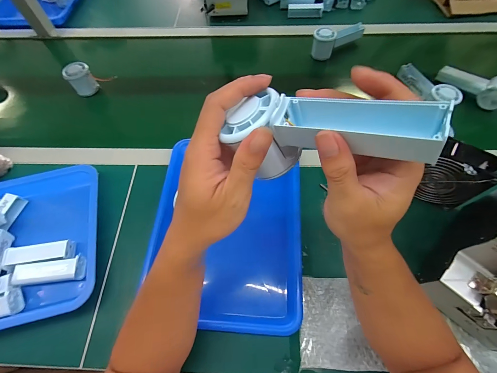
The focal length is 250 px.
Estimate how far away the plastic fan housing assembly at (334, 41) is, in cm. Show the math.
Endpoints: (311, 57), (361, 23)
True size ≈ 15.9 cm
Size in the image = √((361 - 311)² + (57 - 23)²) = 60 px
Depth = focal length · true size / size in the image = 250 · 15.9 / 60 = 66.2 cm
